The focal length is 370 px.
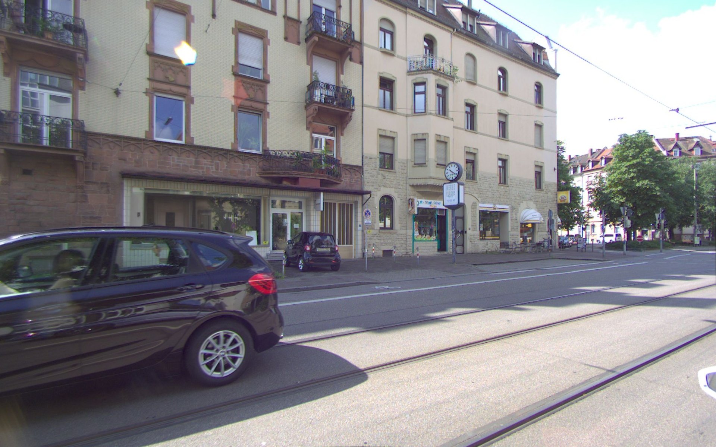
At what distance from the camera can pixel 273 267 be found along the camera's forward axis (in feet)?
13.5

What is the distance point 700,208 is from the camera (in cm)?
5278

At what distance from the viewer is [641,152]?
138 feet

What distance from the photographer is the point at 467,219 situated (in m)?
26.2

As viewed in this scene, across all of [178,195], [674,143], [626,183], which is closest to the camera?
[178,195]

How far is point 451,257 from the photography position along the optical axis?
19226mm

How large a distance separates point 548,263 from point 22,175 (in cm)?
2388

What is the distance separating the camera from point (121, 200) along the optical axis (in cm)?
1458

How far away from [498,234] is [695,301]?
21.9 m

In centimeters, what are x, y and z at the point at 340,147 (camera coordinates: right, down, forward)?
(-114, -418, 2032)

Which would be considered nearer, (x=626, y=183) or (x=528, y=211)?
(x=528, y=211)

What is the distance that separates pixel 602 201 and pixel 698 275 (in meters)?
37.8

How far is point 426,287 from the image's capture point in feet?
34.3

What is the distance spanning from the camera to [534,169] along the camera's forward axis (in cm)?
3177

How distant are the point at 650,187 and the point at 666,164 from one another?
1079cm

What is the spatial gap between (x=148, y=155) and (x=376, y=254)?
1232 centimetres

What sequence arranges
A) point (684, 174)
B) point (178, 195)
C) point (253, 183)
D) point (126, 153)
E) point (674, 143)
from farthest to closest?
1. point (674, 143)
2. point (684, 174)
3. point (178, 195)
4. point (253, 183)
5. point (126, 153)

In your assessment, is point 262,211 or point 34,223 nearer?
point 34,223

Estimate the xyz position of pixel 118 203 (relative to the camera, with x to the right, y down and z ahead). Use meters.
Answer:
(-9.58, -0.88, 14.54)

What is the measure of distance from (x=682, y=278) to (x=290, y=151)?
15943 millimetres

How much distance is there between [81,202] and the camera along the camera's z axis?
1386 centimetres

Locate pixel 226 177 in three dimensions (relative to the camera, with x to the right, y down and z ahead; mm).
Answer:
(-5865, -2064, 16005)

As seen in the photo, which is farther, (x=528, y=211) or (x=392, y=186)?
(x=528, y=211)
